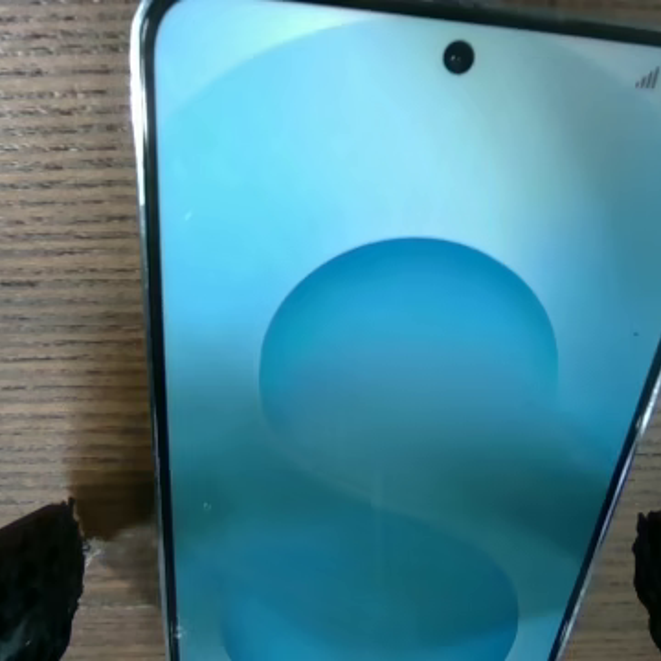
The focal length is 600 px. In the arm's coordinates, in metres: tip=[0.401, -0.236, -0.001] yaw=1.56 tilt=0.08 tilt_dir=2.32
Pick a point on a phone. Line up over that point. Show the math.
Phone: at (437, 171)
Going straight down, the gripper lands at: (366, 542)
Gap right in the picture ≈ 0.008 m
Gap up in the picture ≈ 0.058 m
Picture right, in the arm's axes = (cos(yaw), sin(yaw)) = (cos(1.56), sin(1.56)) = (0.011, 1.000)
Picture up, in the arm's axes = (-sin(yaw), cos(yaw)) = (-1.000, 0.011)
Move = gap right × picture right + gap up × picture up = 0.008 × (0.011, 1.000) + 0.058 × (-1.000, 0.011) = (-0.058, 0.009) m
Goal = tip + move = (0.401, -0.236) + (-0.058, 0.009) = (0.343, -0.227) m
Length of the move = √((-0.058)² + 0.009²) = 0.059 m
Lined up before the move (within 0.02 m)? 0.059 ≥ 0.02, so no
